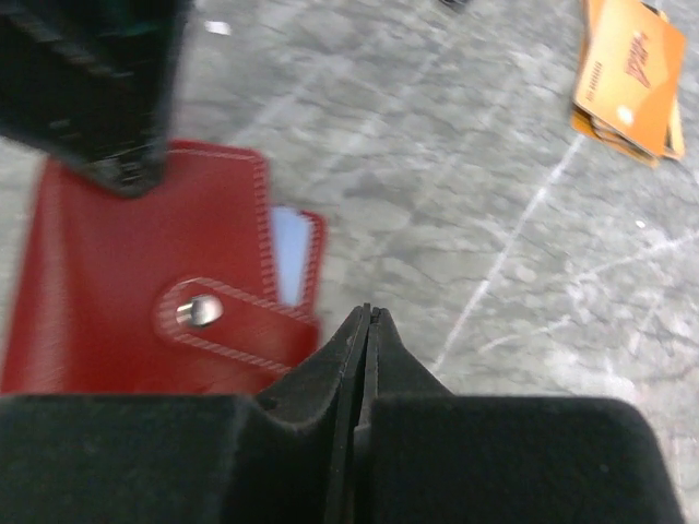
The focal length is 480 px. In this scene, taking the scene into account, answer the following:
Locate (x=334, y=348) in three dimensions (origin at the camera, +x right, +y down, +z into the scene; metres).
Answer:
(-0.003, 0.019, 0.107)

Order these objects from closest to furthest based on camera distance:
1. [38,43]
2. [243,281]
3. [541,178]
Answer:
[38,43] < [243,281] < [541,178]

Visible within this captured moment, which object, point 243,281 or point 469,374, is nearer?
point 243,281

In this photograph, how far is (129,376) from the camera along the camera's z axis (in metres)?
0.13

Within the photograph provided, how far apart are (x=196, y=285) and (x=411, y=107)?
112 millimetres

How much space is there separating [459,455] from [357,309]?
11.2 centimetres

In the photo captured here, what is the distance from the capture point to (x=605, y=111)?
0.21m

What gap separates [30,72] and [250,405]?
0.09m

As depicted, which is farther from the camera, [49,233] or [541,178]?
[541,178]

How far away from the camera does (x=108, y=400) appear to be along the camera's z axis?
0.04 meters

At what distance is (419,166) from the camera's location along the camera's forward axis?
18.8 cm

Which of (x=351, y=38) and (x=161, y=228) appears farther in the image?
(x=351, y=38)

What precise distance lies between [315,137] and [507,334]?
0.11 meters

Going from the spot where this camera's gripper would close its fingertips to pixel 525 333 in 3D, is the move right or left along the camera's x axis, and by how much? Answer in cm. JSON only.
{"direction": "right", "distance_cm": 6.4}

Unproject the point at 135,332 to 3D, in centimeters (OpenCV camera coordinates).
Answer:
(-5.8, 1.9, 13.3)

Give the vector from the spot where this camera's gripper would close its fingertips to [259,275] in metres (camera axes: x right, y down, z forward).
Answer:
(-0.035, -0.014, 0.001)

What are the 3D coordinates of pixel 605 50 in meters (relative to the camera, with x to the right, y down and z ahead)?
(0.127, -0.105, 0.222)

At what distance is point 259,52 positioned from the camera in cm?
18.1

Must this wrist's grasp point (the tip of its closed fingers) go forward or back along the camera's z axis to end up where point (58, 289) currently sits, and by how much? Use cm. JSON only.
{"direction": "back", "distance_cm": 2.3}

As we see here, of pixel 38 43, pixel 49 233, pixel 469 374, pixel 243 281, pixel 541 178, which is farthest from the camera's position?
pixel 541 178

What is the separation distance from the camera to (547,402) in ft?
0.11

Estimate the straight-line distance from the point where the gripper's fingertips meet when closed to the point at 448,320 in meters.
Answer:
0.04

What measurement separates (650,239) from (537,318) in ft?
0.26

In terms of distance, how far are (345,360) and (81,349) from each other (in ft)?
0.24

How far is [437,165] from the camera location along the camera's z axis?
0.19 meters

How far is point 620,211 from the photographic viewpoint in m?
0.21

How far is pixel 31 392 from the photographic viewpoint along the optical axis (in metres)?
0.13
